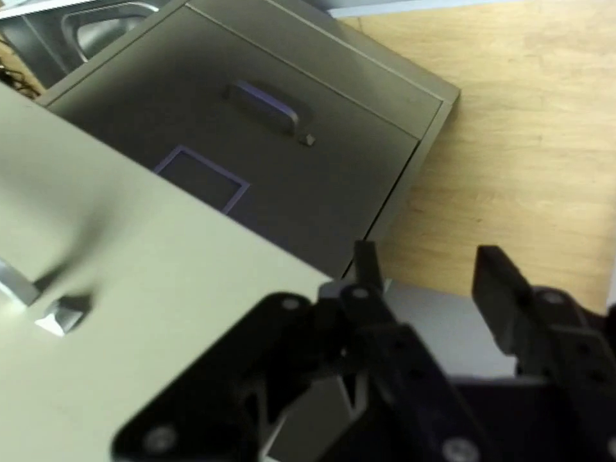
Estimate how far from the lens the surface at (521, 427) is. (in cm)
8.2 cm from the camera.

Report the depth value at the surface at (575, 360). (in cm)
Roughly 9.0 cm from the viewpoint.

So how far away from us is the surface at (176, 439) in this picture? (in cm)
Its depth is about 7.9 cm.

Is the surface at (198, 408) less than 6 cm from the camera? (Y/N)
N

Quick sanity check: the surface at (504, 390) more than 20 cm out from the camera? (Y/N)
N

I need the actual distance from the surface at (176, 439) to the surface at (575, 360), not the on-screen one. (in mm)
I'd say 76 mm.

